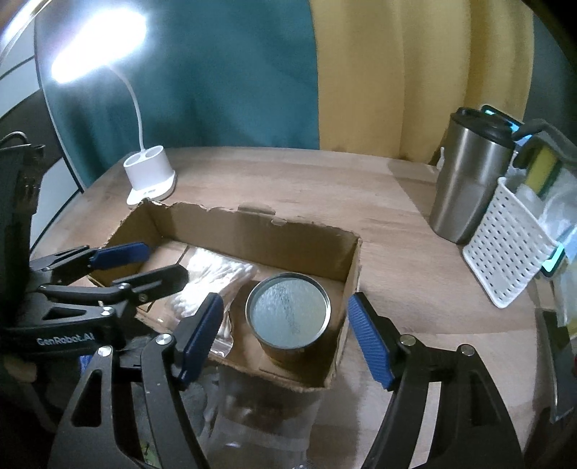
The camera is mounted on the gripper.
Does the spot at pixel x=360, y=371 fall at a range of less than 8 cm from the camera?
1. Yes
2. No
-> 2.
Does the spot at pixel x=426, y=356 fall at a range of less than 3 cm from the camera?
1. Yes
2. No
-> 2.
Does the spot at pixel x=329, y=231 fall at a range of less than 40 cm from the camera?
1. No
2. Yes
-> 2.
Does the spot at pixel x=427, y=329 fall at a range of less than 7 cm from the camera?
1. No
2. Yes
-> 1.
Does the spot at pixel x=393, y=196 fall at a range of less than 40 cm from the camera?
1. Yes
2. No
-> 1.
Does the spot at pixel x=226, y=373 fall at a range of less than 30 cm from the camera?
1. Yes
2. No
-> 1.
